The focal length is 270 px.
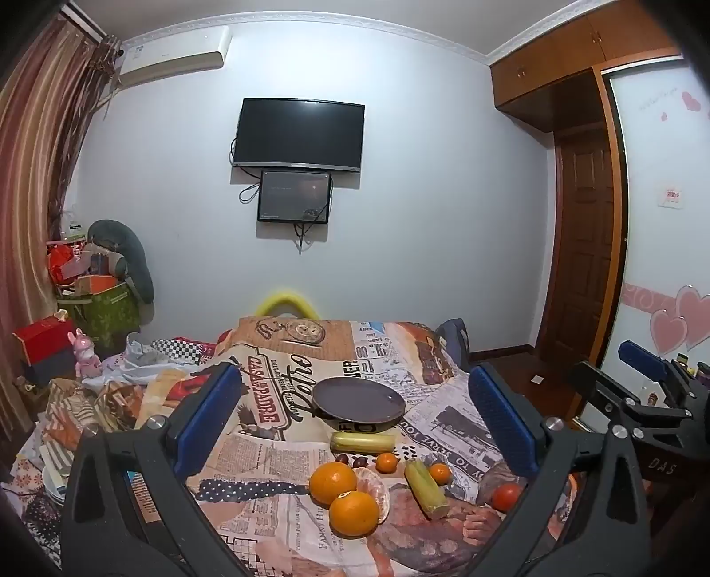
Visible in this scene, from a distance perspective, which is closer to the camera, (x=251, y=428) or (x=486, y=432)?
(x=251, y=428)

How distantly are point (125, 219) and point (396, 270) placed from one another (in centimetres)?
179.6

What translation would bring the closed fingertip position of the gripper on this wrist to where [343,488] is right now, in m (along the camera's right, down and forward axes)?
(-0.016, 0.222, 0.145)

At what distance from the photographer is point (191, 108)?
1186 millimetres

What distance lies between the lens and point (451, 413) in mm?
511

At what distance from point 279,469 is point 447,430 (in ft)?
1.050

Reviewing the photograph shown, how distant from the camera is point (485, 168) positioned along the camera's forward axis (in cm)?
166.4

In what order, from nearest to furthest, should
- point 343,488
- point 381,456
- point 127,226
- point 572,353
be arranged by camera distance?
point 343,488, point 381,456, point 127,226, point 572,353

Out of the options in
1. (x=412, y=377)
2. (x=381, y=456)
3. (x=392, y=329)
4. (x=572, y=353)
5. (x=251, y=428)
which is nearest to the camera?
(x=381, y=456)

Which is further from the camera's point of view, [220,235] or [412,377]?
[220,235]

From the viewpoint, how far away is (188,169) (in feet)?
4.196

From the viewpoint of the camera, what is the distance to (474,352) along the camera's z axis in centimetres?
197.7

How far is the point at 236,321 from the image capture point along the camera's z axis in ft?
5.017

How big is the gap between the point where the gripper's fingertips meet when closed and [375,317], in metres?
1.600

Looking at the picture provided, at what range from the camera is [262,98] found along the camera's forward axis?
1.226 m

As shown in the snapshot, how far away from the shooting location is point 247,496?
0.267 meters

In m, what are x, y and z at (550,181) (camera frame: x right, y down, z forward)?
(1.678, -0.905, 1.793)

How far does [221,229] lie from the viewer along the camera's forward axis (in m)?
1.407

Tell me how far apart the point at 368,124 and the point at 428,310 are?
1.259 metres

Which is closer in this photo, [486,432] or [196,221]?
[486,432]

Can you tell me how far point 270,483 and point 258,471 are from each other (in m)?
0.030

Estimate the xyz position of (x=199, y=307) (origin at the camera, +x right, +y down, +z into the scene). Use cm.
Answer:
(-95.7, 13.3, 146.1)

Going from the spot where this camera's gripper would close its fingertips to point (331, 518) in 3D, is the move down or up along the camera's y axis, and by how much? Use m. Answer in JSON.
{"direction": "down", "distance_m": 0.238}

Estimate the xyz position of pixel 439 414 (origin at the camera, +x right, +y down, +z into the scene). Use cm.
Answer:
(17.3, 26.9, 50.8)

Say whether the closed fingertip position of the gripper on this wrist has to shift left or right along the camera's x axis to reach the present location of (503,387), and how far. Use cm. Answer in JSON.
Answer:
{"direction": "right", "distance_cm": 5.9}

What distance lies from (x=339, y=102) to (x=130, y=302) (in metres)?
1.722

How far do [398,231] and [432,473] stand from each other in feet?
4.735
